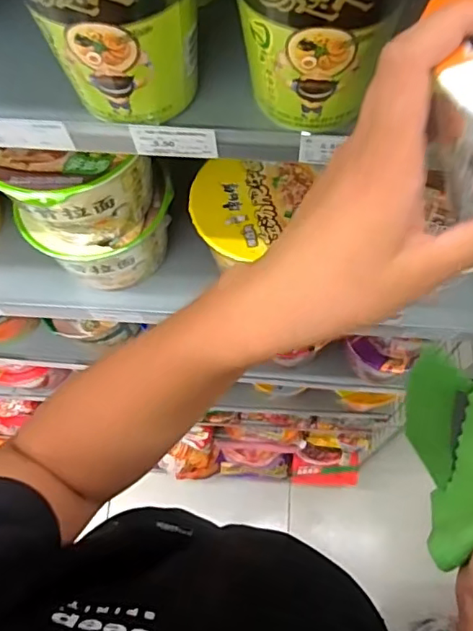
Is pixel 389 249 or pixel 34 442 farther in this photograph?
pixel 34 442

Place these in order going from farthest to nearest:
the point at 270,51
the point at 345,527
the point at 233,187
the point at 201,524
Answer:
the point at 345,527
the point at 201,524
the point at 233,187
the point at 270,51

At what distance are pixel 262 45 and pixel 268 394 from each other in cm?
76.0

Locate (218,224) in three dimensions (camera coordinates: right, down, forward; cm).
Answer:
(-1.4, -8.2, 49.0)

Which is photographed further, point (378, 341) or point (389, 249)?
point (378, 341)

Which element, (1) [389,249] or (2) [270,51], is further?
(2) [270,51]

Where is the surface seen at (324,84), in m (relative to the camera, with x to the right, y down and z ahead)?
(0.050, -0.129, 0.296)

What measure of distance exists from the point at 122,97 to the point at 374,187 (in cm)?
17.6

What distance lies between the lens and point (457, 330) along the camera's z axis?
533 mm

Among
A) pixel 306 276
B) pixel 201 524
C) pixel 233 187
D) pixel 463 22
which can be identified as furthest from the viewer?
pixel 201 524

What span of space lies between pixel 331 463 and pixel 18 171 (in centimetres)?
122.1

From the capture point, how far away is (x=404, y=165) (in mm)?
214

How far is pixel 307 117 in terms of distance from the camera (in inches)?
12.80

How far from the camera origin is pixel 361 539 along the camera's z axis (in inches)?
62.48

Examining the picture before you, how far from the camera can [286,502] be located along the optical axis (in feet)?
5.20

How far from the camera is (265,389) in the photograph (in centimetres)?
97.4

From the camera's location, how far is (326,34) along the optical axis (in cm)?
26.3

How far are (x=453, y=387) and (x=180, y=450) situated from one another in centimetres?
107.2

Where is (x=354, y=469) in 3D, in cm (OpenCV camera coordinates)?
(31.4, 40.3, 145.0)

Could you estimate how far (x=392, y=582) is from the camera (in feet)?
5.04

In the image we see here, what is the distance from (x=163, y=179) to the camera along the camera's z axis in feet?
1.71

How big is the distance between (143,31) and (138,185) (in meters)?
0.19

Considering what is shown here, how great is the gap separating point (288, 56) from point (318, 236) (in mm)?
112
